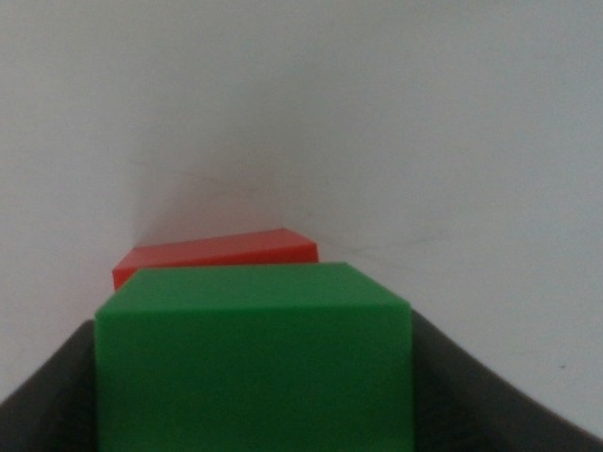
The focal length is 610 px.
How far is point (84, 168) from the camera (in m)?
0.189
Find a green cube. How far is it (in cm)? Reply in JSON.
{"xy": [254, 355], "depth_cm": 10.2}
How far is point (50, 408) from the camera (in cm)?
8.6
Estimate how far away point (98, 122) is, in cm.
18.9
